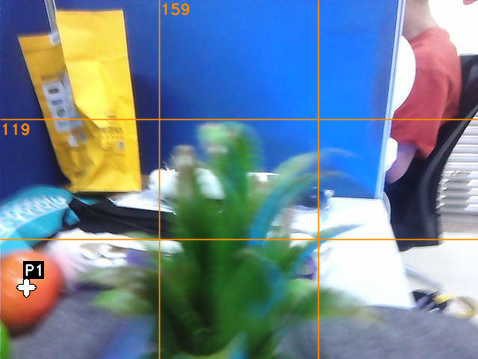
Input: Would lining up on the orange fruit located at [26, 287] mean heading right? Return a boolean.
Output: false
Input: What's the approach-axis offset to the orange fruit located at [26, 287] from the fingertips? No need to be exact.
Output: 16 cm along the approach axis.
